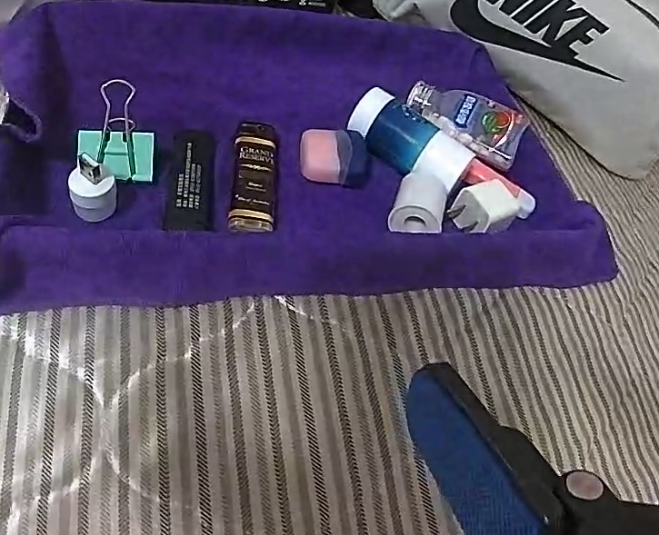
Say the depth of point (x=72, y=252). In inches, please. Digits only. 9
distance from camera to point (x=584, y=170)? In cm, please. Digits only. 42
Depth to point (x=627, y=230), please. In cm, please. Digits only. 39
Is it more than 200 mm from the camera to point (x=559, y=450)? Yes
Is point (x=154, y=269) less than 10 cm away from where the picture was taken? No
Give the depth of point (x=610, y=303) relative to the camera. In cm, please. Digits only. 33
